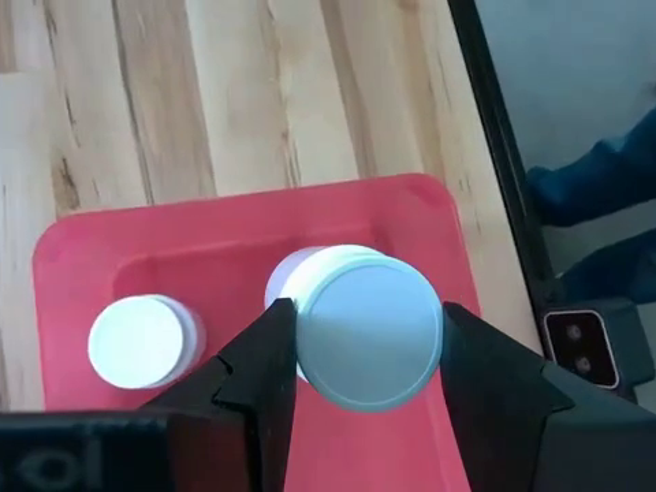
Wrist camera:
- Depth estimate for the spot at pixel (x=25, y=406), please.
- 8.9 inches
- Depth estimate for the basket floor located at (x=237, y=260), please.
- 10.1 inches
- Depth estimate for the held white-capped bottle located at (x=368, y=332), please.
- 3.8 inches
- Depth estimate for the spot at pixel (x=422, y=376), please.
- 3.9 inches
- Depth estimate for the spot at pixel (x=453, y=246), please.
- 8.4 inches
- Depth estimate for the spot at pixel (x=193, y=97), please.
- 10.7 inches
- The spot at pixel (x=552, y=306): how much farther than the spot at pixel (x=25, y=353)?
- 1.6 inches
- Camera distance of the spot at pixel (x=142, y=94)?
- 10.5 inches
